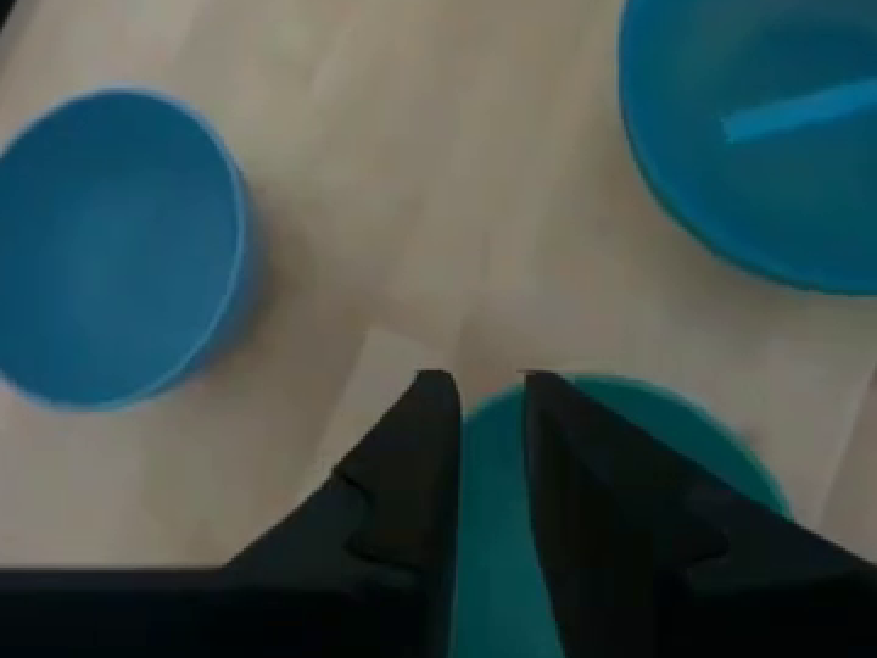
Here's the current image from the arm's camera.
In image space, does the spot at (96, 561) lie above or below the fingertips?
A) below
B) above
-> A
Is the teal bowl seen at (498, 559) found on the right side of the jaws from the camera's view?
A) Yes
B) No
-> A
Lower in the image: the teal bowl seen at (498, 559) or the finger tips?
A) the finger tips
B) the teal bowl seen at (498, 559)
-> B
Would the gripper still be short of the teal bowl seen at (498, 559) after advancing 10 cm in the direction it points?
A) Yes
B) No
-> A
